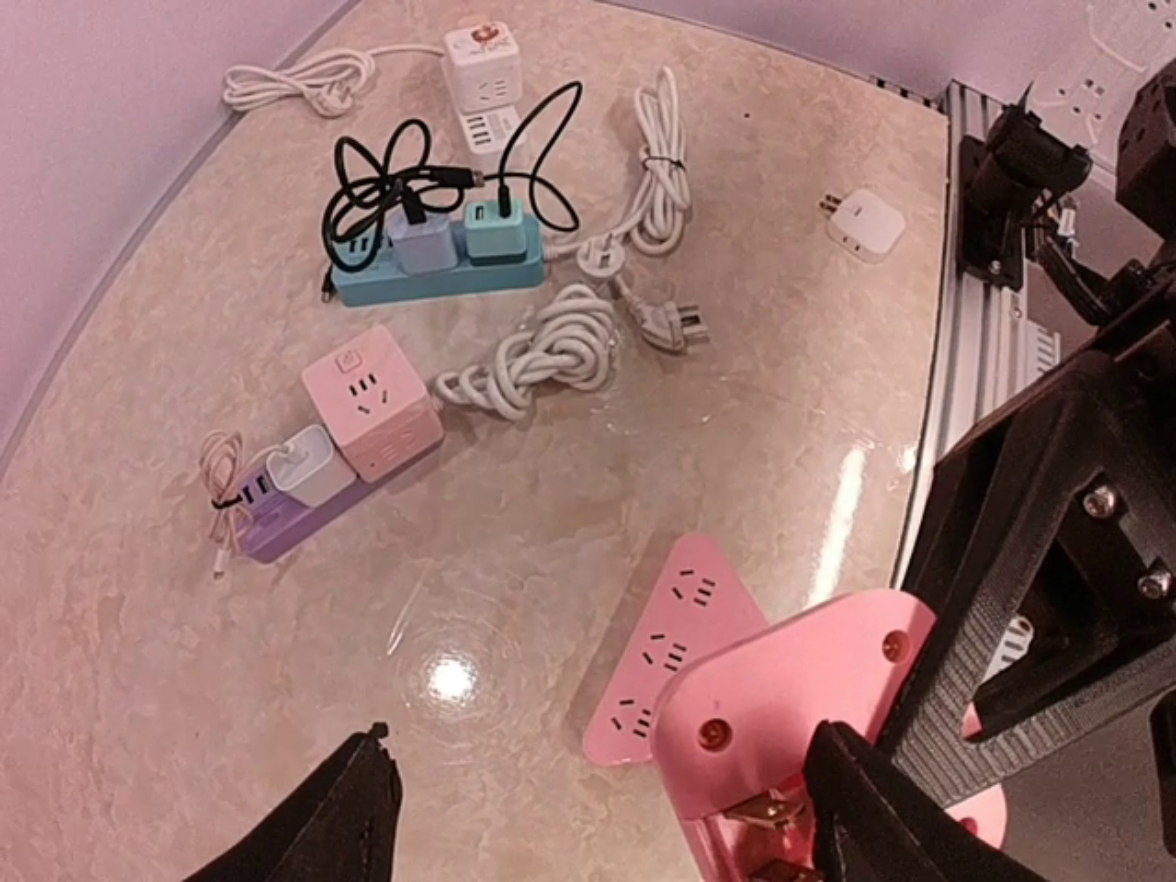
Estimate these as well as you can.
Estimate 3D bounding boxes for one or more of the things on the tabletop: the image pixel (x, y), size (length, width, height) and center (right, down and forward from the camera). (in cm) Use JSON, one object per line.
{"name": "white plug", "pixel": [669, 327], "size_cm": [7.5, 3.9, 3.1], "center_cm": [4.8, -8.7, 45.6]}

